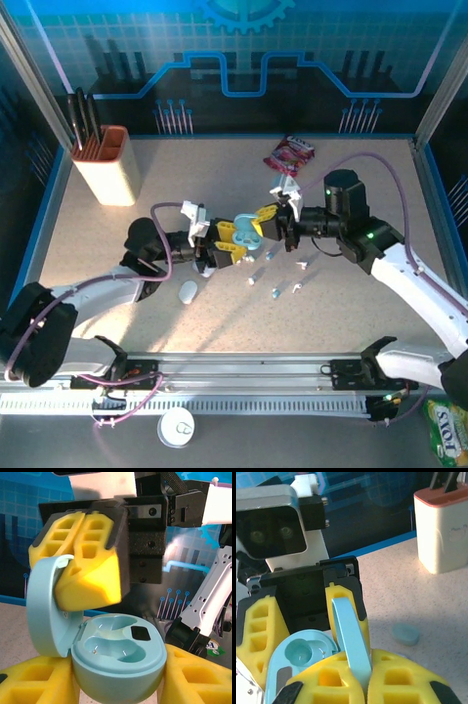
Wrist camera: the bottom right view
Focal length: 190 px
How far up or down in the gripper frame must the TCP shift to be aligned with the lid at column 353, row 635? No need to be exact.
19 mm up
How far sideways must you move the gripper to be aligned with the lid at column 353, row 635? No need to be exact.
5 mm left
